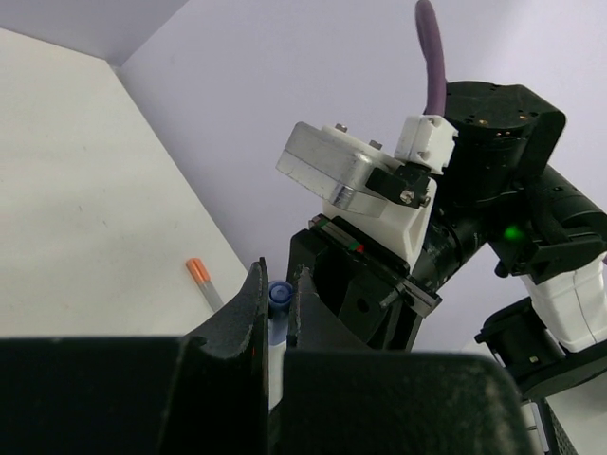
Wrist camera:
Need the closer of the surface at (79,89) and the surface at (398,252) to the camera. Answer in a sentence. The surface at (398,252) is the nearer one.
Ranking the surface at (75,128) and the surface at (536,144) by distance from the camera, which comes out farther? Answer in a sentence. The surface at (75,128) is more distant.
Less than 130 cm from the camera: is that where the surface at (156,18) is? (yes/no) Yes
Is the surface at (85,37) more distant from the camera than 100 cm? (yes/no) No
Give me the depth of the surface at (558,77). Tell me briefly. 63.3 cm, roughly.
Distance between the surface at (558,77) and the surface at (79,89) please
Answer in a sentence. They're about 81.4 cm apart.
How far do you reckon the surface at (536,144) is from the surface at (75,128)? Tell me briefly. Around 59.5 cm, point to point.
